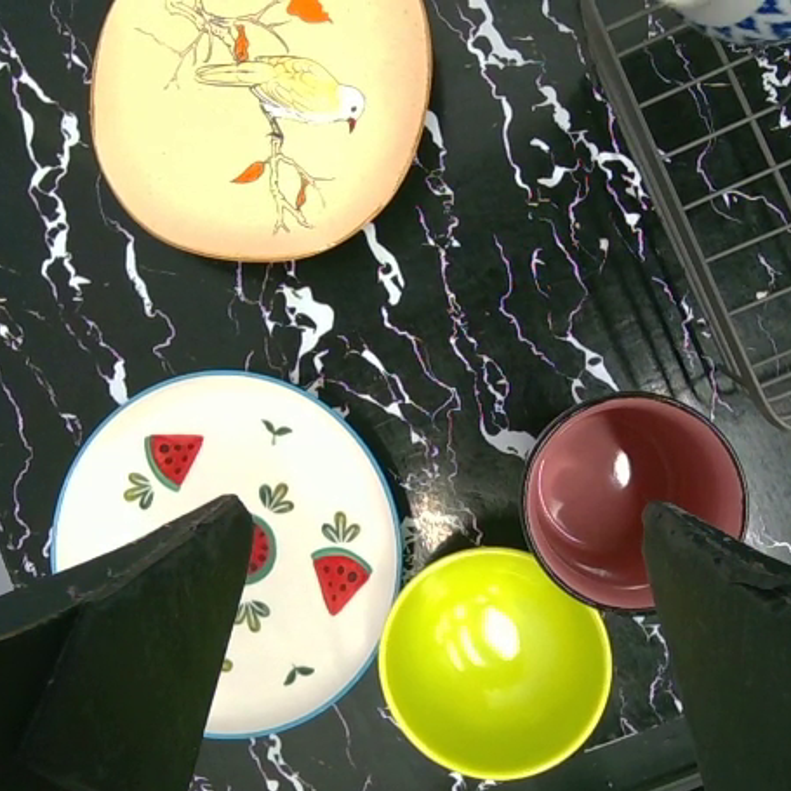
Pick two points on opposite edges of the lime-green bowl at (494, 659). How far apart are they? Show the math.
Actual size ≈ 11.1 cm
Edges: (403, 590), (581, 743)
Size in the image = sqrt((581 - 403)^2 + (743 - 590)^2) = 235 px
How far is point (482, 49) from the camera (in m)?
0.388
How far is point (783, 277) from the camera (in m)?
0.368
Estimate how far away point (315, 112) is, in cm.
38.9
